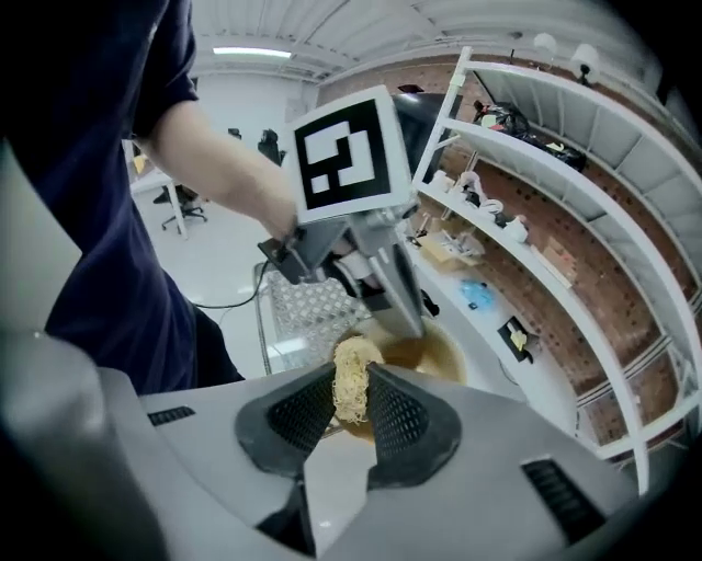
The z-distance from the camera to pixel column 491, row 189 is 38.6 in.
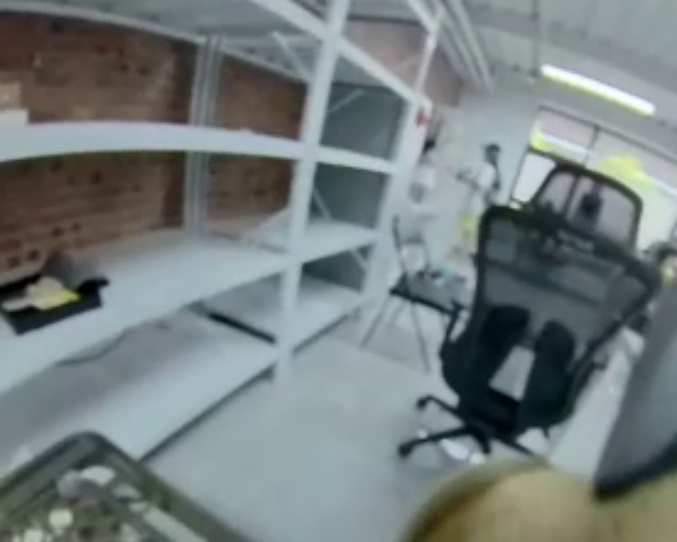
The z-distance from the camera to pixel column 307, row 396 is 64.3 in.
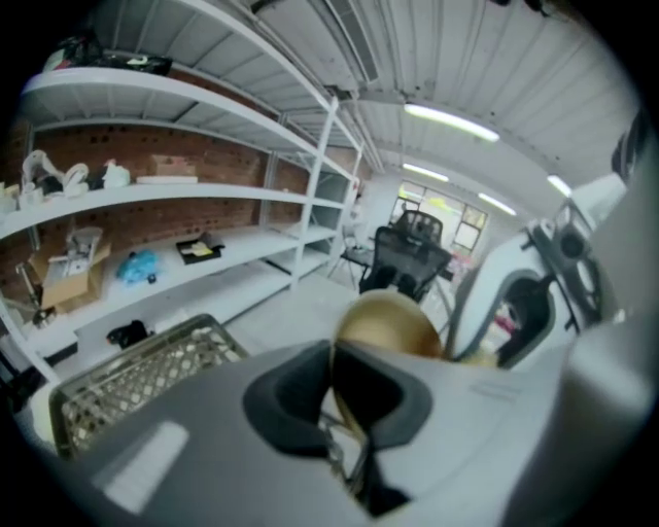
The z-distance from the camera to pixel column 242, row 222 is 59.6 in.
